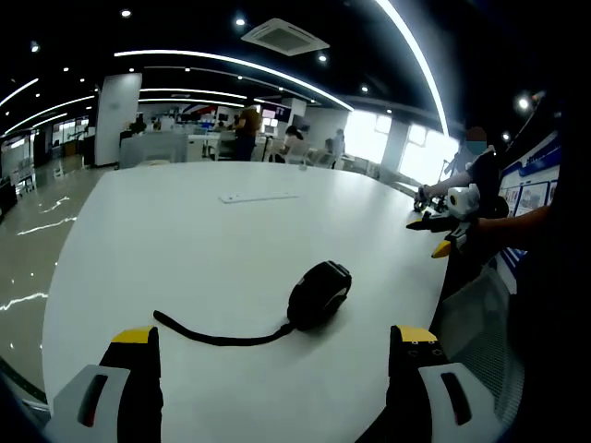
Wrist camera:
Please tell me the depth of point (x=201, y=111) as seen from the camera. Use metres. 5.02 m
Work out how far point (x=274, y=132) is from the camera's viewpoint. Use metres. 3.70 m
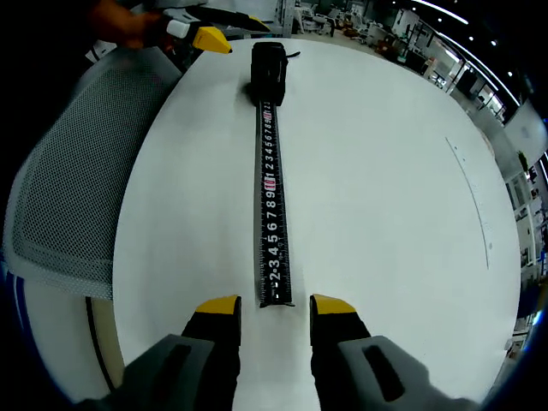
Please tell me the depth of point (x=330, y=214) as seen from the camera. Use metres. 0.17 m
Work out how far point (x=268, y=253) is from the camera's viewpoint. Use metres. 0.14 m
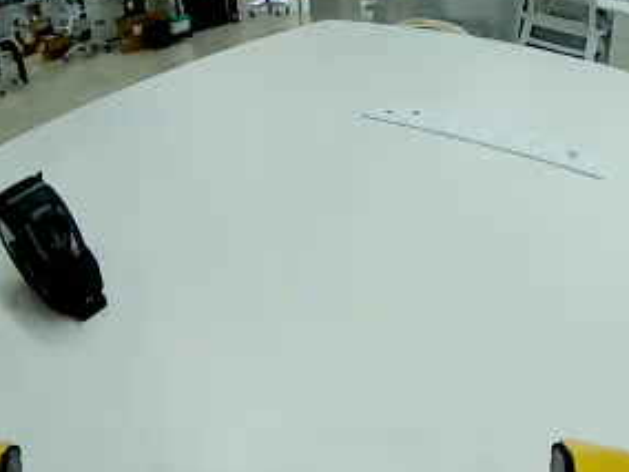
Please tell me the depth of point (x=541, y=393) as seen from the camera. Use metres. 0.24 m
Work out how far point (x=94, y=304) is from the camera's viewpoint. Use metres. 0.30 m
